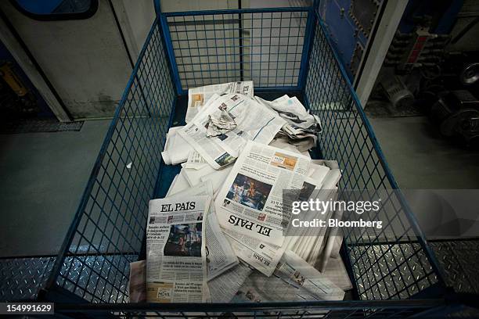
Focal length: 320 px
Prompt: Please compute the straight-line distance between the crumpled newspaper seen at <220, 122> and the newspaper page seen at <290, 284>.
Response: 91 centimetres

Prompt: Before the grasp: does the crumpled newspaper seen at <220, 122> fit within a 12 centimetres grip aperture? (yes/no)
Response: no

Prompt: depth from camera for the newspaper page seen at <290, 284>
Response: 123 centimetres

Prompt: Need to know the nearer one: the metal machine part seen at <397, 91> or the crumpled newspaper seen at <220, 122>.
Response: the crumpled newspaper

